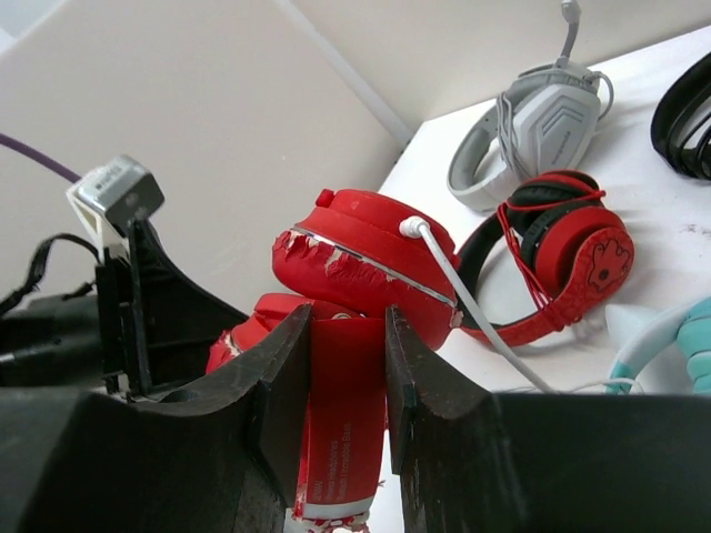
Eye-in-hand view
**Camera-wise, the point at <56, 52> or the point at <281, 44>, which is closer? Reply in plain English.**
Between the point at <281, 44> and the point at <56, 52>, the nearer to the camera turns out to be the point at <56, 52>.

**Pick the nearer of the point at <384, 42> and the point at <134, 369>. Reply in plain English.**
Between the point at <134, 369> and the point at <384, 42>, the nearer to the camera turns out to be the point at <134, 369>.

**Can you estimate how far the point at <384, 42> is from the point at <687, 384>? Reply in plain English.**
A string stretched from the point at <687, 384> to the point at <384, 42> would measure 27.7 inches.

